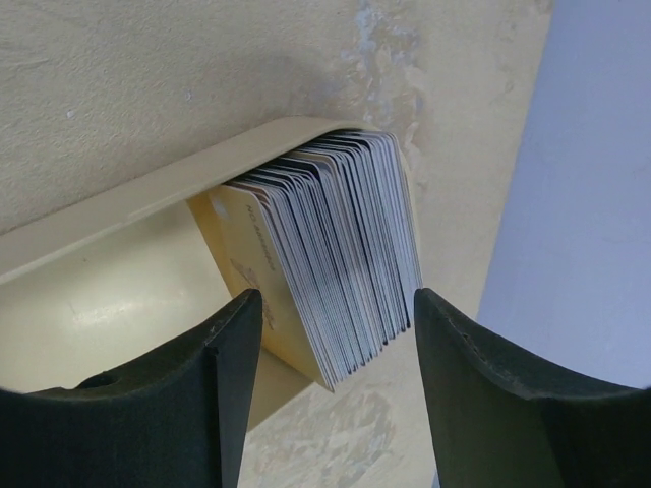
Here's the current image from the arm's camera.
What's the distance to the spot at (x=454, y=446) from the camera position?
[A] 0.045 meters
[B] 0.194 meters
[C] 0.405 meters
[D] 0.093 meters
D
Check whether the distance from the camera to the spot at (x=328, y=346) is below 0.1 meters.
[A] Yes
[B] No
B
